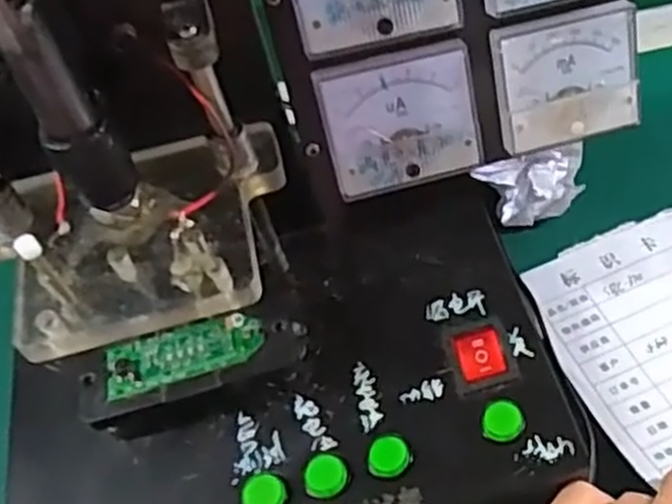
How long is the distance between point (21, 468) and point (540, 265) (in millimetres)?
251

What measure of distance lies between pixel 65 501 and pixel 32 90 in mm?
158

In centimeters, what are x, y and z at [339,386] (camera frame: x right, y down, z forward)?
(0.2, 5.5, 33.3)

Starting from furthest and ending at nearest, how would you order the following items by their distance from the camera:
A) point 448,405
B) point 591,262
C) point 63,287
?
point 591,262 > point 448,405 > point 63,287

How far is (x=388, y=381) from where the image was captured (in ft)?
1.082

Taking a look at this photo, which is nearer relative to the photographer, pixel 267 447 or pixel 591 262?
pixel 267 447

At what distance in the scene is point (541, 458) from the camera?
0.298 metres

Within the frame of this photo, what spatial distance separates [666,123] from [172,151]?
0.956 ft

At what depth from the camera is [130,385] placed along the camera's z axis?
32.8cm

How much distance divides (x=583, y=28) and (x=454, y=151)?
78 mm

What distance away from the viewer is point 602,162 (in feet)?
1.445

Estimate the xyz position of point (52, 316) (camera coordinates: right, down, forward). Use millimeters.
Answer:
(-93, 21, 286)

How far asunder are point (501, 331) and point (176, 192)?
142 mm

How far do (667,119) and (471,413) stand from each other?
248 mm

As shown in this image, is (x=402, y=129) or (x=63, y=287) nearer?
(x=63, y=287)

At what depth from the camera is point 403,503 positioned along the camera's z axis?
29.9cm

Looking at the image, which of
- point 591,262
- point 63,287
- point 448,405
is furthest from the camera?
point 591,262

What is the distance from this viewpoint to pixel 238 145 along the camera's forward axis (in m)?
0.304

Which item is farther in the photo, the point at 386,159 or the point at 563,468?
the point at 386,159

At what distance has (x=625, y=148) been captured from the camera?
0.445 metres

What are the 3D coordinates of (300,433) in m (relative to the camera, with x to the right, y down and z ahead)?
(-0.013, 0.072, 0.323)

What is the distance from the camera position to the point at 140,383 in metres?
0.328

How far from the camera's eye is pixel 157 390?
0.326 metres
